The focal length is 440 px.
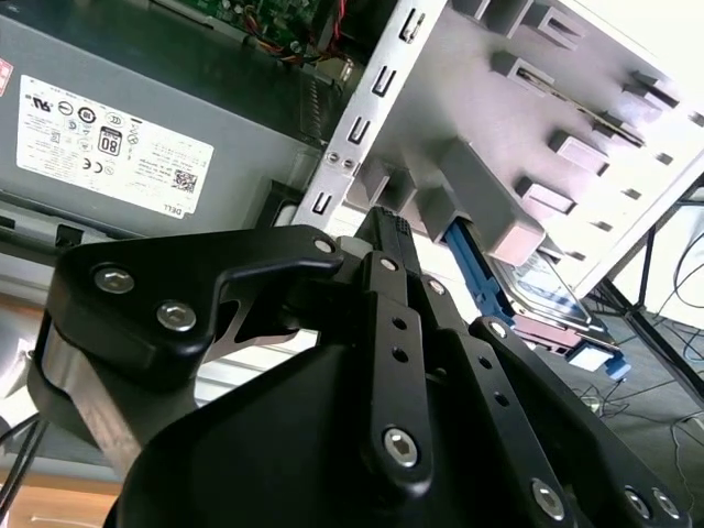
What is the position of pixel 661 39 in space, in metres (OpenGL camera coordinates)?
(0.243, 0.174, -0.336)

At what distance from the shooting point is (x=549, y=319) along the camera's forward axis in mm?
291

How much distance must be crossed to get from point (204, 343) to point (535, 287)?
29.7 cm

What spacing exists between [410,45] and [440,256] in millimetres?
295

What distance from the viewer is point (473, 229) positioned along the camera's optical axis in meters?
0.36

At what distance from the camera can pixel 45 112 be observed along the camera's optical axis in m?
0.18

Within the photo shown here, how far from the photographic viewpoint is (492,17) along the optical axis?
29.5 centimetres

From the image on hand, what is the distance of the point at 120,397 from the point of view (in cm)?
6.9

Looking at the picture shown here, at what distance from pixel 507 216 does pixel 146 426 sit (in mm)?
234

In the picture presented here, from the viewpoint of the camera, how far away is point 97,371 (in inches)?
2.79

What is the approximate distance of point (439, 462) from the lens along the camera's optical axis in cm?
7.3

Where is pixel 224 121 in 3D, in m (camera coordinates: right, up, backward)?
(-0.055, 0.061, -0.189)

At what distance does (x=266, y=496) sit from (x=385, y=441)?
0.02 metres

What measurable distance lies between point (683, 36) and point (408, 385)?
16.22 inches

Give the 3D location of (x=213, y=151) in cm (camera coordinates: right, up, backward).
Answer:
(-6.2, 5.0, -19.7)

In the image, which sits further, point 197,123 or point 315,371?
point 197,123

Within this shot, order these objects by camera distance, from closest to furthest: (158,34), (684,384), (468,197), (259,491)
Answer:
(259,491) → (158,34) → (468,197) → (684,384)

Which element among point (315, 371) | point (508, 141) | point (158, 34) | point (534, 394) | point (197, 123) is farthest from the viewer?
point (508, 141)

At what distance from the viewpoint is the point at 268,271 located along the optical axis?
0.320 ft

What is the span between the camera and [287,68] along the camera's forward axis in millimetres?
300

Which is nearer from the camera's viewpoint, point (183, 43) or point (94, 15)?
point (94, 15)

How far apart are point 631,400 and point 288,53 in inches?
91.62

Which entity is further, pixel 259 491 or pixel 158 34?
pixel 158 34
